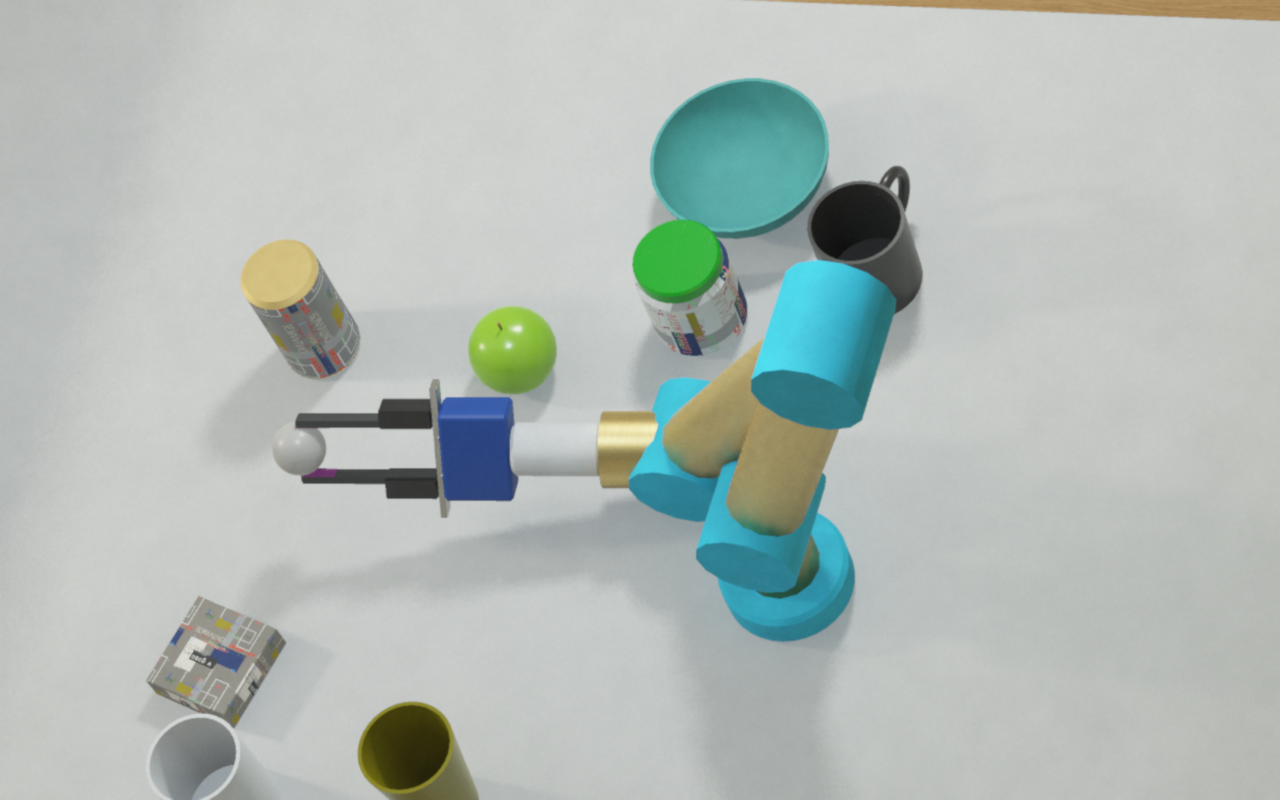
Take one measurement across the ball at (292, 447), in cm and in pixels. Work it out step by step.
Physical size ≈ 4.1 cm
Edges: (273, 442), (324, 457)
Size in the image = √((324 - 273)² + (457 - 442)²) = 53 px
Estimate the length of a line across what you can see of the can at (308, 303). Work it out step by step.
Physical size ≈ 6.3 cm
Edges: (267, 329), (334, 289)
Size in the image = √((334 - 267)² + (329 - 289)²) = 78 px
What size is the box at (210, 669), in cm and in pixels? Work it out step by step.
Physical size ≈ 8.6 cm
Edges: (188, 707), (244, 615)
Size in the image = √((244 - 188)² + (707 - 615)²) = 108 px
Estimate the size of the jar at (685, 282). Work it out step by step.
Physical size ≈ 11.4 cm
Edges: (662, 223), (714, 351)
Size in the image = √((714 - 662)² + (351 - 223)²) = 138 px
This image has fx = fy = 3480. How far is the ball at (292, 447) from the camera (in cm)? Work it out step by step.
Depth = focal length · physical size / size in the image = 3480 · 4.1 / 53 = 269.2 cm
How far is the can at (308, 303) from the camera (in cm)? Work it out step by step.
Depth = focal length · physical size / size in the image = 3480 · 6.3 / 78 = 281.1 cm
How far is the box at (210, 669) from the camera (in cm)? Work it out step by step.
Depth = focal length · physical size / size in the image = 3480 · 8.6 / 108 = 277.1 cm
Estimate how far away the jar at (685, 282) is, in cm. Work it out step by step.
Depth = focal length · physical size / size in the image = 3480 · 11.4 / 138 = 287.5 cm
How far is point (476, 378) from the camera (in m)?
2.864
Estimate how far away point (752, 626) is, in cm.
266.5
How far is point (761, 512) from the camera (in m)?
2.525
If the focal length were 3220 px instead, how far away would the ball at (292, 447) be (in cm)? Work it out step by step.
Depth = focal length · physical size / size in the image = 3220 · 4.1 / 53 = 249.1 cm
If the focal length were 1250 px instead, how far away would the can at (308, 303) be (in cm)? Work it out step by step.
Depth = focal length · physical size / size in the image = 1250 · 6.3 / 78 = 101.0 cm
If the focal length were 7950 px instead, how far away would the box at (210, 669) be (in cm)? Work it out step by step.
Depth = focal length · physical size / size in the image = 7950 · 8.6 / 108 = 633.1 cm
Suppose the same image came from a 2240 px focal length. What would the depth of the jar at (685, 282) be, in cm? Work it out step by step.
Depth = focal length · physical size / size in the image = 2240 · 11.4 / 138 = 185.0 cm
